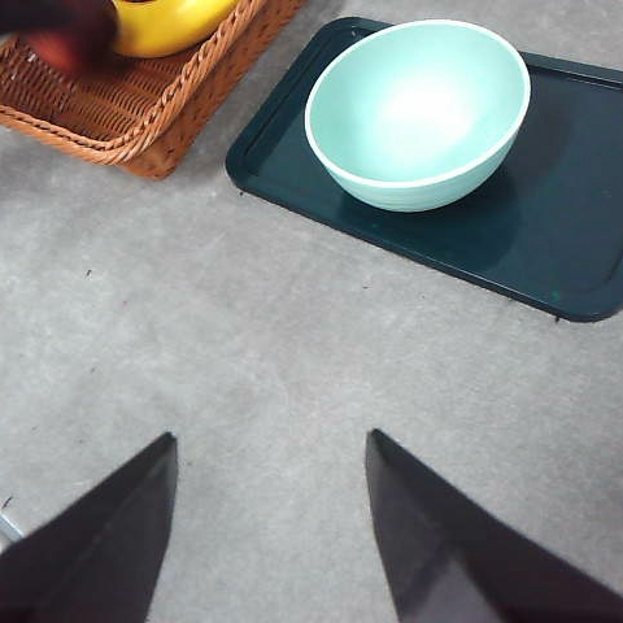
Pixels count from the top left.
Prompt: How far forward of the tool tip is the yellow banana, along the tool axis?
A: 15.3 in B: 7.8 in
Response: A

Prompt: How far do you have to raise or lower the gripper, in its own frame, to point straight at the yellow banana?
A: 4.3 in down B: 4.3 in up
Response: B

Prompt: Tell me which way, left or right, the TCP should go for the basket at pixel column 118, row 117.
A: left B: right
Response: A

Prompt: Estimate the distance between the camera and the basket.
A: 6.6 in B: 11.1 in C: 18.5 in D: 4.0 in
Response: C

Prompt: From the wrist cam's point of view, where is the teal bowl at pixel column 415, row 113 relative to the gripper's aim, horizontally and vertically?
A: 3.7 in left / 2.1 in down B: 3.7 in left / 2.1 in up C: 3.7 in right / 2.1 in up D: 3.7 in right / 2.1 in down
Response: C

